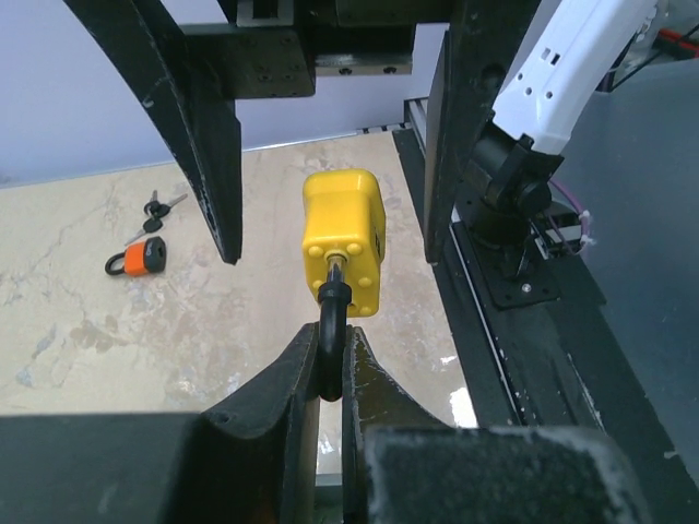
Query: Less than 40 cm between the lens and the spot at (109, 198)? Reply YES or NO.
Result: NO
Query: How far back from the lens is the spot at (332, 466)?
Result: 37.1 cm
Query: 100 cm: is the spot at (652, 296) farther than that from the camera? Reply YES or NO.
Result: NO
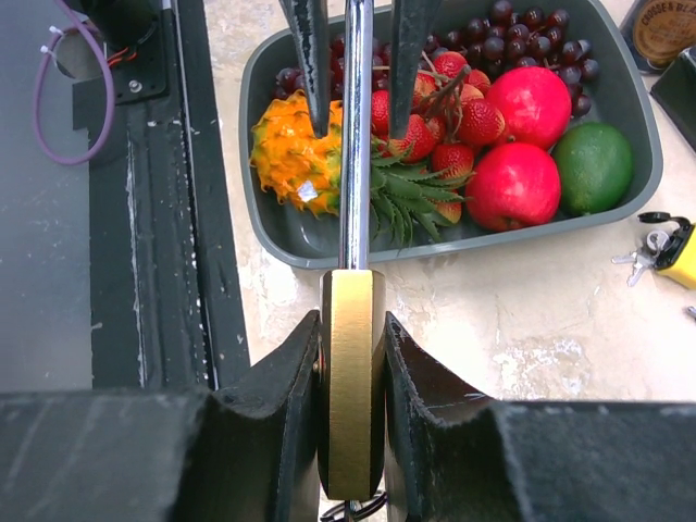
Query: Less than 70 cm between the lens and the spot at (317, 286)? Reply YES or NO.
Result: YES
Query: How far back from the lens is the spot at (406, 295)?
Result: 40.0 cm
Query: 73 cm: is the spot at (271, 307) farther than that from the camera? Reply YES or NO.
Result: NO
